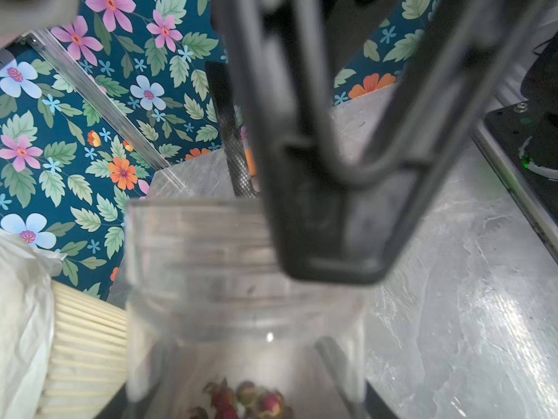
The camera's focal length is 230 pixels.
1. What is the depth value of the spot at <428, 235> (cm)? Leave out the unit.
34.2
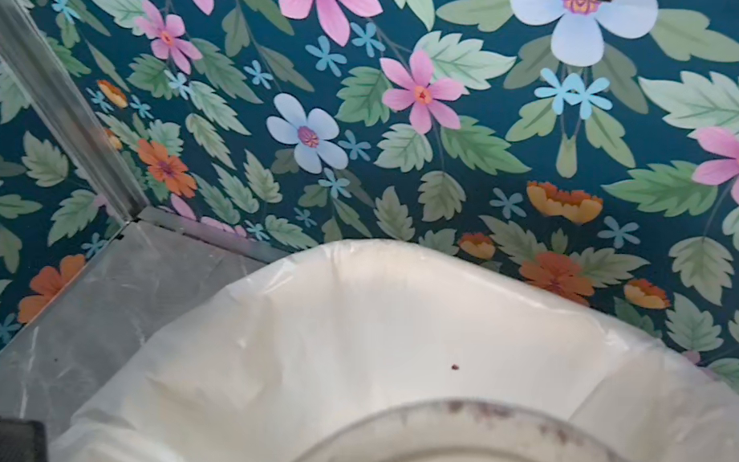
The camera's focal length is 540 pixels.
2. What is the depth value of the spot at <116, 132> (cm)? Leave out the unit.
68.4
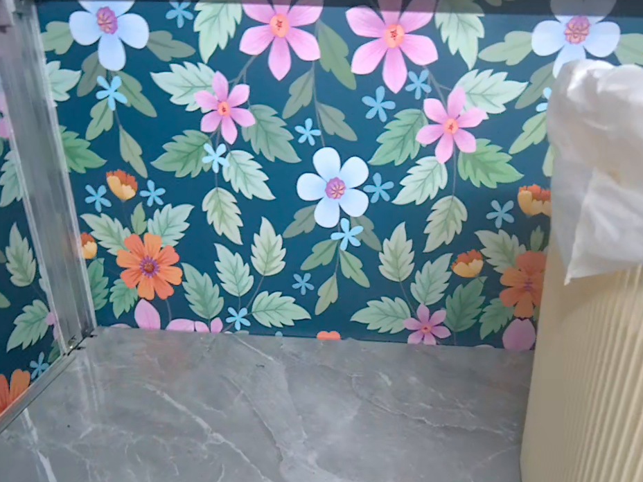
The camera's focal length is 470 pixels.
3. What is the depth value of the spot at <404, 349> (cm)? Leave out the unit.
57.2
